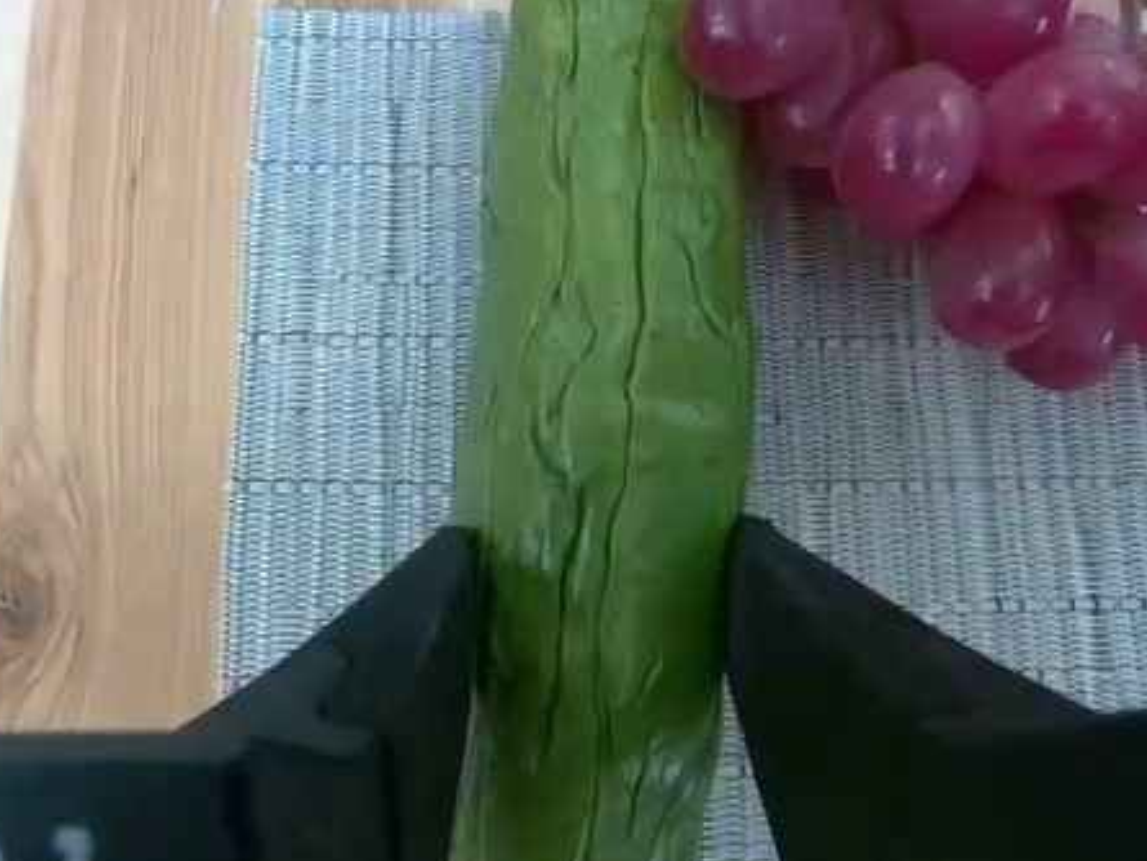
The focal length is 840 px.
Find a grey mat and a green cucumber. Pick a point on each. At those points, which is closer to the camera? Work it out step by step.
Grey mat: at (320, 338), depth ≈ 13.8 cm
Green cucumber: at (607, 338), depth ≈ 9.9 cm
Comparison: 9.9 < 13.8
Answer: green cucumber
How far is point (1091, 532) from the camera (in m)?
0.132
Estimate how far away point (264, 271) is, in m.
0.140
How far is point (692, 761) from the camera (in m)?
0.096
